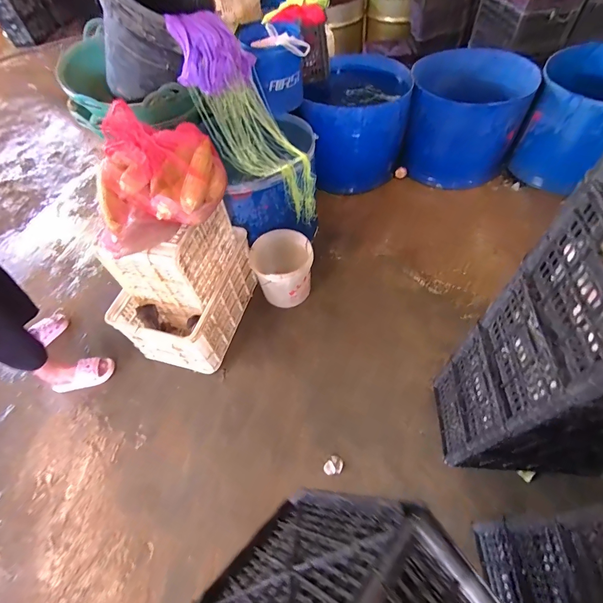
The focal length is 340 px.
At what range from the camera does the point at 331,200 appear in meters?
1.89

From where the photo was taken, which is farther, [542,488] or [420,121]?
[420,121]

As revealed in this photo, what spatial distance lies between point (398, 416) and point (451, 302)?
54.7 cm

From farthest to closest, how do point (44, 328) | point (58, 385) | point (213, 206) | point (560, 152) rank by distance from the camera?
point (560, 152)
point (44, 328)
point (58, 385)
point (213, 206)

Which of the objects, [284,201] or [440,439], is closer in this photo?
[440,439]

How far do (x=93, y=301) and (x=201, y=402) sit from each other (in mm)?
817

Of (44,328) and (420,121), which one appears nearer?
(44,328)

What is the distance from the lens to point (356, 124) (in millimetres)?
1660

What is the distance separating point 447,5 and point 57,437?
3.04 meters

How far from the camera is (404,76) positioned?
1.66 metres

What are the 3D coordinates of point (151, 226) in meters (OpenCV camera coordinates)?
(-0.423, -0.212, 0.968)

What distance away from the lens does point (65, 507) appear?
3.643 feet

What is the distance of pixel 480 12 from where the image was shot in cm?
187.2

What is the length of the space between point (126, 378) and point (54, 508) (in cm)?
45.6

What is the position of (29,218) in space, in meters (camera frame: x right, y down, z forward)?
(-1.645, -0.499, 2.074)

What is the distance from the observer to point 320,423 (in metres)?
1.20

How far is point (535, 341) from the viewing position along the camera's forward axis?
0.66 meters

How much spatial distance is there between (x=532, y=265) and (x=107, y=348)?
4.941 feet

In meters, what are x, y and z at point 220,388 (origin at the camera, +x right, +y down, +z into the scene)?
(-0.306, 0.328, 1.291)

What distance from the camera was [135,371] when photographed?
1369mm

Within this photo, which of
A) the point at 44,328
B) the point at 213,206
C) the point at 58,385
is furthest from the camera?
the point at 44,328

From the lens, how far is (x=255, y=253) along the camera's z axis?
1413mm

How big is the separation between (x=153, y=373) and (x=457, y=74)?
6.805ft
